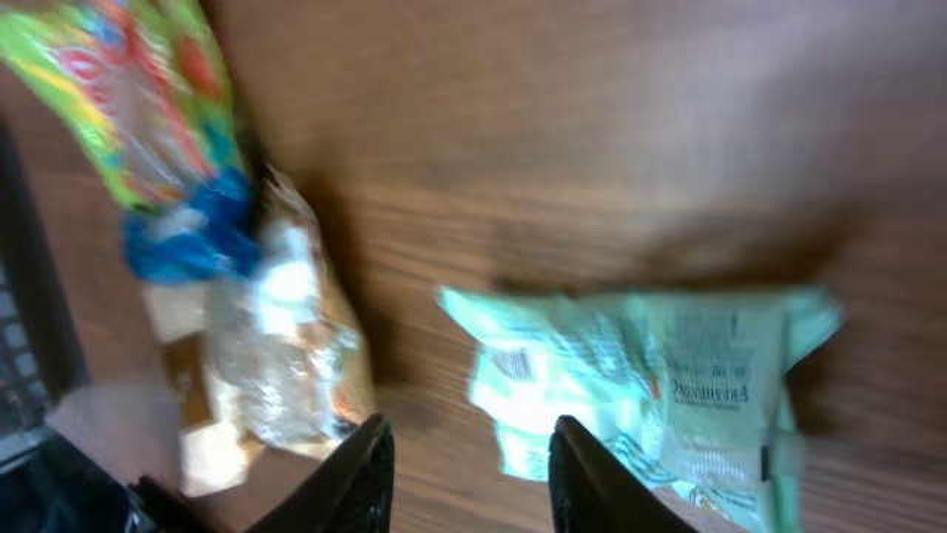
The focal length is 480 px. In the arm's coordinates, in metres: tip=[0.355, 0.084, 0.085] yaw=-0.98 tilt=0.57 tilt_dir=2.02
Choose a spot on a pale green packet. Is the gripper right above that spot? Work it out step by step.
Pale green packet: pixel (656, 363)
Going straight down, the gripper lands at: (597, 301)
Error right in the image ~ 0.023 m
Error up in the image ~ -0.009 m
Image right, in the arm's axes = (cos(yaw), sin(yaw)) = (cos(-0.98), sin(-0.98)) = (0.557, -0.830)
Image up, in the arm's axes = (-sin(yaw), cos(yaw)) = (0.830, 0.557)
Move = error right * image right + error up * image up = 0.023 * (0.557, -0.830) + (-0.009) * (0.830, 0.557) = (0.005, -0.024) m
Target = tip + move = (0.355, 0.084) + (0.005, -0.024) = (0.360, 0.060) m
Distance to move = sqrt(0.005**2 + (-0.024)**2) = 0.025 m
Lined up (within 0.02 m)? 0.025 >= 0.02, so no
